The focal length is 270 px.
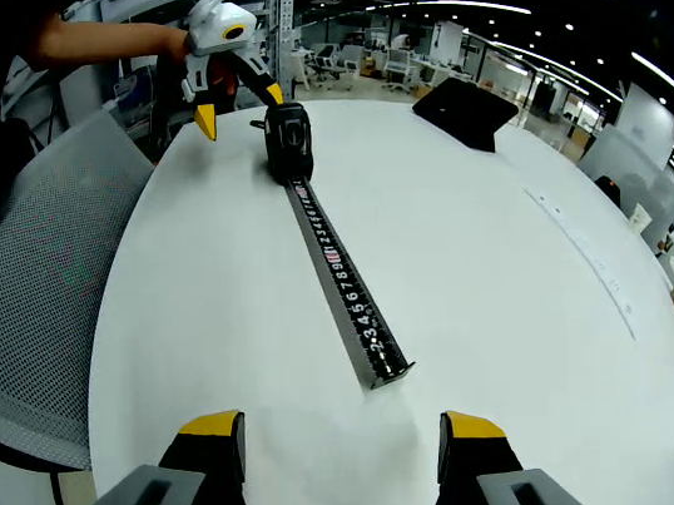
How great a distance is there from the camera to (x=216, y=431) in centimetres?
7.4

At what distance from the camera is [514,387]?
141 millimetres

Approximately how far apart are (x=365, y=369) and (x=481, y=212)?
0.759ft

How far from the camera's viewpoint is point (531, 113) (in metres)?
3.475

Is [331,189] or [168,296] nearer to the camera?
[168,296]

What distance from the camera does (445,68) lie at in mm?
3554

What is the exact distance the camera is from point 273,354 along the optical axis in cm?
15.8

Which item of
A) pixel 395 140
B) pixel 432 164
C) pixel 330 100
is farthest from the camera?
pixel 330 100

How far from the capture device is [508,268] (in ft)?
0.719

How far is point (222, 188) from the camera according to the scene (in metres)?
0.287

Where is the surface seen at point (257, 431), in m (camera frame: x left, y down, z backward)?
(0.047, 0.101, -0.123)

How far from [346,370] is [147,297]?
17.3cm

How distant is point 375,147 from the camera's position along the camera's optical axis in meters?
0.371

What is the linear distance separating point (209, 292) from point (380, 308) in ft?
0.426

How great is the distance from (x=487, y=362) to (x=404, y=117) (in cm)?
52.4

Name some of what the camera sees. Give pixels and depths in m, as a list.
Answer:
- blade (342,285): 0.185 m
- case (287,129): 0.263 m

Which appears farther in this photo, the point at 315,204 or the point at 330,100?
the point at 330,100

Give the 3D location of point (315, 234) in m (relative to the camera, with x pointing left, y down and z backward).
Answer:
(0.018, -0.015, -0.221)
